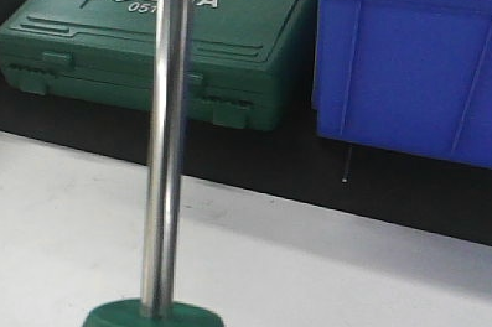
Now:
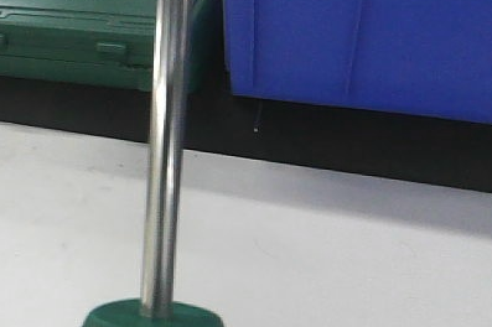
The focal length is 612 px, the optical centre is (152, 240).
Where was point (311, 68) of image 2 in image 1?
[414, 116]
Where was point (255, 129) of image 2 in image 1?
[344, 179]
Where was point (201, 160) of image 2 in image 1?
[278, 208]
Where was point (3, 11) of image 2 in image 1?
[70, 29]
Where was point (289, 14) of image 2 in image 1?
[396, 55]
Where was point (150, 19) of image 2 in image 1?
[231, 47]
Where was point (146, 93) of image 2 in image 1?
[218, 127]
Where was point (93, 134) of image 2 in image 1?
hidden
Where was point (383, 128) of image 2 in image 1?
out of view
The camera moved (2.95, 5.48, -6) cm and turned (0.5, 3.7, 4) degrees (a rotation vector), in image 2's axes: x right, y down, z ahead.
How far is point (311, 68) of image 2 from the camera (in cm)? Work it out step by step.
In image 1: (414, 116)
Lens distortion: small
With the camera's turn undone = (414, 116) rotated by (-0.5, -3.7, -4) degrees = (359, 108)
Parallax in x = 359 − 311 = 48 px
Pixels from centre = 359 − 152 = 207 px
Depth = (focal length × move right − pixels from centre × move ahead) / parallax = (612 × 2.95 − 207 × (-6)) / 48 = (1805.4 − (-1242)) / 48 = 3047.4 / 48 = 63.5 cm
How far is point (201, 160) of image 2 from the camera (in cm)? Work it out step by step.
In image 1: (278, 208)
Lens distortion: small
With the camera's turn undone = (278, 208) rotated by (-0.5, -3.7, -4) degrees = (235, 206)
Parallax in y = 206 − 160 = 46 px
Pixels from centre = 206 − 240 = -34 px
Depth = (focal length × move down − pixels from centre × move ahead) / parallax = (612 × 5.48 − (-34) × (-6)) / 46 = (3353.76 − 204) / 46 = 3149.76 / 46 = 68.5 cm
